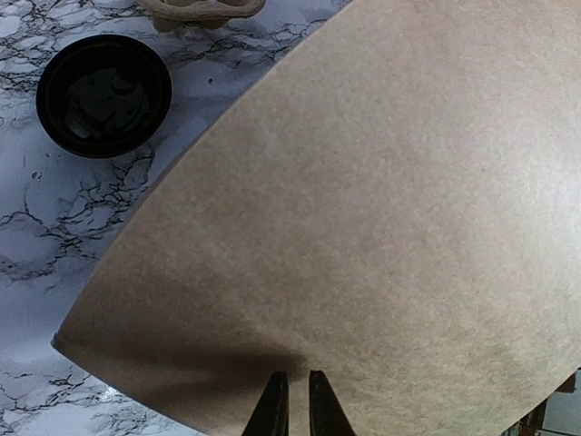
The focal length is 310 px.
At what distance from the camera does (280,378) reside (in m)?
0.085

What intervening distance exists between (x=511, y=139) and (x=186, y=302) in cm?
9.9

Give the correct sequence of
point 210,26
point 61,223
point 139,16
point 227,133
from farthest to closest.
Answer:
point 210,26 → point 139,16 → point 61,223 → point 227,133

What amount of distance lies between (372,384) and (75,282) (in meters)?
0.175

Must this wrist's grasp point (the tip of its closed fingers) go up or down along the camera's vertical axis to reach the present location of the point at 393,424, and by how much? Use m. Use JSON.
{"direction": "down", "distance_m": 0.037}

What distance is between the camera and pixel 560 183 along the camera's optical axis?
7.6 cm

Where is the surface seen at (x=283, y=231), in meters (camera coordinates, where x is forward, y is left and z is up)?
(0.070, 0.003, -0.002)

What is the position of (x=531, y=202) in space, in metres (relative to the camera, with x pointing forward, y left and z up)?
(0.078, -0.075, 0.007)

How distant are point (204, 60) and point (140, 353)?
21.6 cm

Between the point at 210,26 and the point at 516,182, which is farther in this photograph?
the point at 210,26

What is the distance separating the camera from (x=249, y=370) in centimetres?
8.7

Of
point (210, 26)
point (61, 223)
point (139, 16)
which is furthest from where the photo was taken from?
point (210, 26)

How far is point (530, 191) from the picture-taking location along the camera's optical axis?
0.076m

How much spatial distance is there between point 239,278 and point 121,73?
0.602 ft

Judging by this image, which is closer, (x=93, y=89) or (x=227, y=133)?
(x=227, y=133)

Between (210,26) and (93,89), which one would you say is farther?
(210,26)

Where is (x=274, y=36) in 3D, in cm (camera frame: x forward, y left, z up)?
(24.9, 2.0, 17.4)

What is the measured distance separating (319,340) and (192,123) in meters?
0.179

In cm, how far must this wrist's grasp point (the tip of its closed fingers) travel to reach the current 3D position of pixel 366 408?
3.4

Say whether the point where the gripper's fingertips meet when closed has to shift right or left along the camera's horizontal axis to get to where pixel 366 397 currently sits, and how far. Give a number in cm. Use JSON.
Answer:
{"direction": "right", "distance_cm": 2.5}

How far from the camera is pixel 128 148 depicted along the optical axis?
17.0 centimetres

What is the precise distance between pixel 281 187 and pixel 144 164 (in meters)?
0.157

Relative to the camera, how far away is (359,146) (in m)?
0.065

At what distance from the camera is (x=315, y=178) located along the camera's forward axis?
6.6cm

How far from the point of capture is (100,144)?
162 mm

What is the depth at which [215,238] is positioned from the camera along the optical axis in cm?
6.8

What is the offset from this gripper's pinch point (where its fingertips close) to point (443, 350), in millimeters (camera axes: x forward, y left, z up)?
(4, -53, 7)
